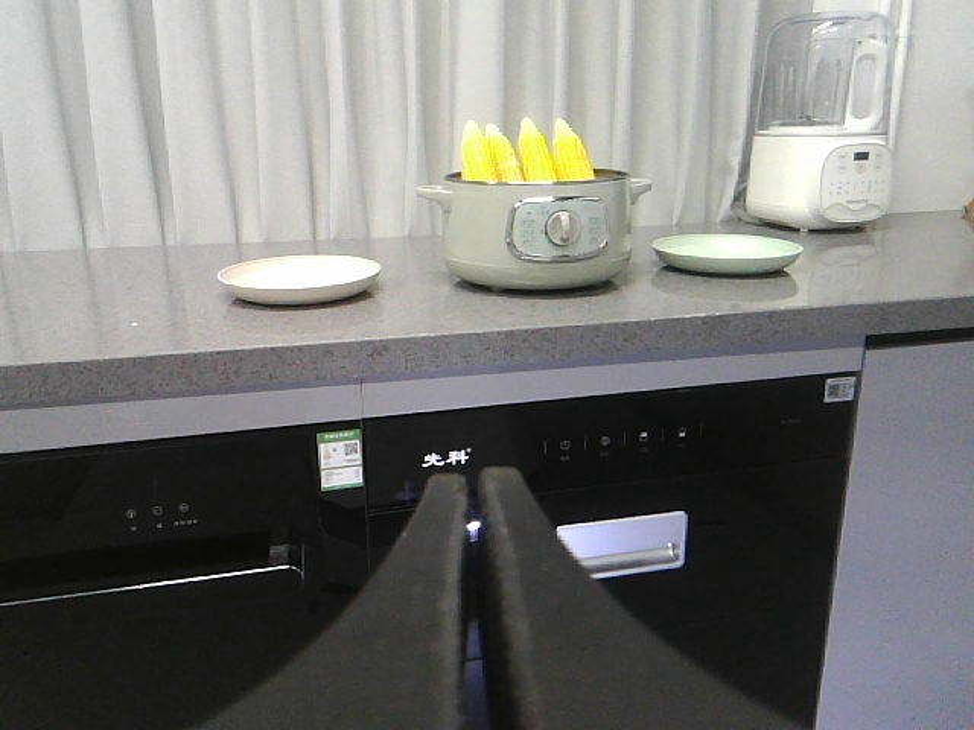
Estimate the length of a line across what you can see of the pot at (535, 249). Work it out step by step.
Actual span ≈ 12.0 cm
Edge pixels: (534, 183), (536, 288)
Span in pixels = √((536 − 534)² + (288 − 183)²) = 105 px
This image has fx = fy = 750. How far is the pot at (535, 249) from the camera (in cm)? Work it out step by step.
Depth = focal length × actual span ÷ span in pixels = 750 × 12.0 ÷ 105 = 85.7 cm
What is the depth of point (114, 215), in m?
1.25
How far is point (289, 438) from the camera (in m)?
0.76
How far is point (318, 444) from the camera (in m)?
0.77
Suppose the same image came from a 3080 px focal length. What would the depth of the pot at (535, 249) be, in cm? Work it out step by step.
Depth = focal length × actual span ÷ span in pixels = 3080 × 12.0 ÷ 105 = 352.0 cm
